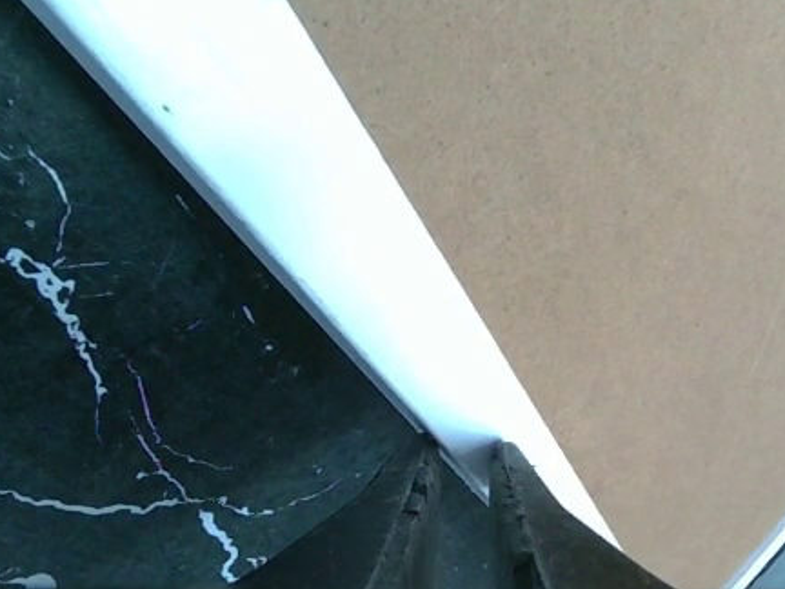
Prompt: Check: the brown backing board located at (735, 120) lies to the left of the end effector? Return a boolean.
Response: False

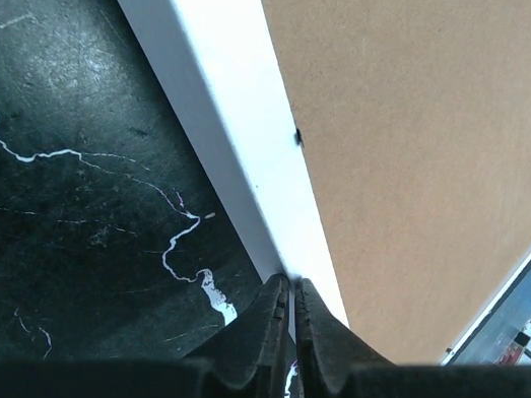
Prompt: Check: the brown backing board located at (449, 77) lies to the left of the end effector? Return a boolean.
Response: False

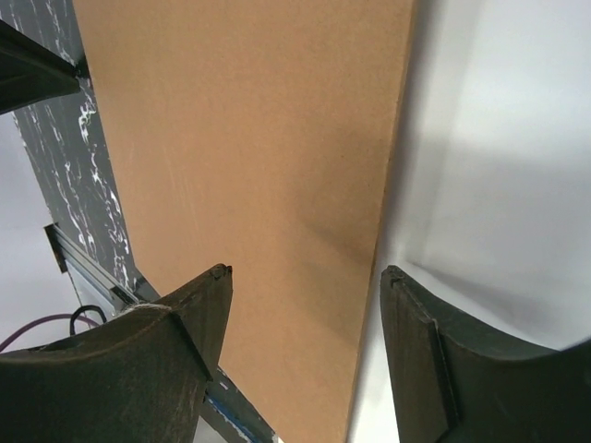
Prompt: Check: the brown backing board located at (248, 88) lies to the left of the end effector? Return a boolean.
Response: True

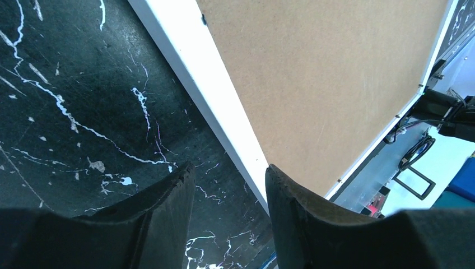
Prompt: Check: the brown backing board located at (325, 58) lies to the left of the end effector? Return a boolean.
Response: False

